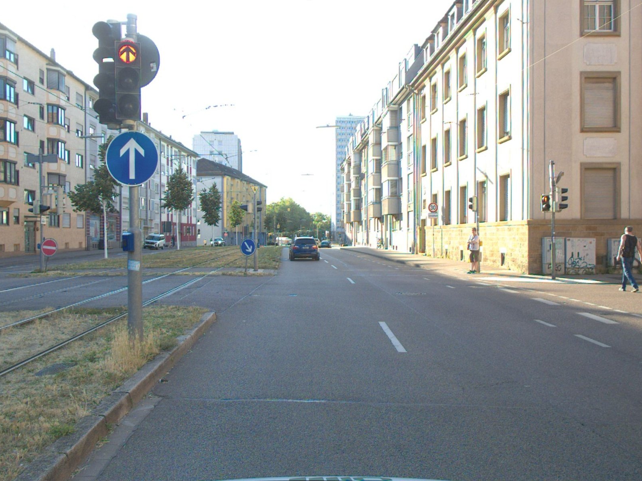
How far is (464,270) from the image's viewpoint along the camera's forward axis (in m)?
27.6

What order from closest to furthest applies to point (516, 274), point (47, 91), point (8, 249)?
point (516, 274), point (8, 249), point (47, 91)

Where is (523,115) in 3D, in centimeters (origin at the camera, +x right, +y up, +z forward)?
(806, 475, 2593)

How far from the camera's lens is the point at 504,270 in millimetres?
26505

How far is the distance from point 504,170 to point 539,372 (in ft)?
71.6

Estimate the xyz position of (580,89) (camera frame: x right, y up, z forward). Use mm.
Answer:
(10105, 5610, 25409)

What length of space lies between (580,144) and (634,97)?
8.89 feet

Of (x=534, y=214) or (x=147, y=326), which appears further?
(x=534, y=214)

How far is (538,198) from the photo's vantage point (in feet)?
83.4

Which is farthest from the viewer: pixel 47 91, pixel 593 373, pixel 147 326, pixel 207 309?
pixel 47 91

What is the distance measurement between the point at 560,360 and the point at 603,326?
139 inches

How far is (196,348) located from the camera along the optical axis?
8.45 meters

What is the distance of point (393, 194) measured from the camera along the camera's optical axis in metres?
53.9

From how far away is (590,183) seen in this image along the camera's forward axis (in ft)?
84.3

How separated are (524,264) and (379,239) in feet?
119

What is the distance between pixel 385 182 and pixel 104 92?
162 ft

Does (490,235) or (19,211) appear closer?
(490,235)

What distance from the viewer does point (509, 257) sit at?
90.0 feet

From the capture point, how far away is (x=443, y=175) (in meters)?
38.9

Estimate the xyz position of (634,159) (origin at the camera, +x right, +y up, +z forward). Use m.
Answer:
(12.18, 3.02, 25.46)

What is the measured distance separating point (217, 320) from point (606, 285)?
1398 centimetres

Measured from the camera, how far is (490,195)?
29.9 meters

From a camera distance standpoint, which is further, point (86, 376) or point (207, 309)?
point (207, 309)
